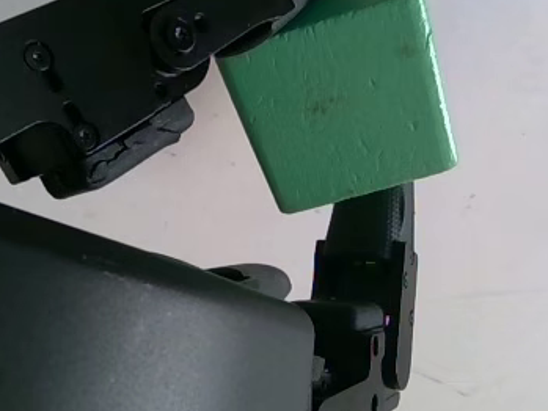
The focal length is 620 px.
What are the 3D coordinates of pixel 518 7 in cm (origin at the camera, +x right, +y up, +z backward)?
(12.8, 10.4, -31.7)

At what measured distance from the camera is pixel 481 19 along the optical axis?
31.8cm

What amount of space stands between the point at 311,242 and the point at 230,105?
0.412ft

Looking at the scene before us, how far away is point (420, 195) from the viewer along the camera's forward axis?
0.40m

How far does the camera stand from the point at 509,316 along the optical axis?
51.5 centimetres

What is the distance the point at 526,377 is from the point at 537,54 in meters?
0.36

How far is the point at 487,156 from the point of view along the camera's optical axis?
0.39 metres

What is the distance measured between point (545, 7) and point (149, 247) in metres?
0.27

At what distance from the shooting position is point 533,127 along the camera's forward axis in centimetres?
37.8

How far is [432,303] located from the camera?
0.48m

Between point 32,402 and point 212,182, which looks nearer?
point 32,402

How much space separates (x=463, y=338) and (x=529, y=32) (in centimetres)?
28.4

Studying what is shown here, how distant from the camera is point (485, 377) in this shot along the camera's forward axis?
1.884 ft

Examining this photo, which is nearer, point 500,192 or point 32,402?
point 32,402

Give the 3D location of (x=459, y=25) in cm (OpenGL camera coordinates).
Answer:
(9.7, 9.4, -31.9)

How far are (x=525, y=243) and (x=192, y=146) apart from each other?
26.3cm

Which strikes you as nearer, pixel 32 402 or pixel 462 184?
pixel 32 402

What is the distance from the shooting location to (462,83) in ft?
1.13

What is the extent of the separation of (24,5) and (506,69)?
0.26m

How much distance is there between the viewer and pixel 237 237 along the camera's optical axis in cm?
39.4

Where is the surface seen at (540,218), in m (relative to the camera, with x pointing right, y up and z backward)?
(0.188, -0.009, -0.438)
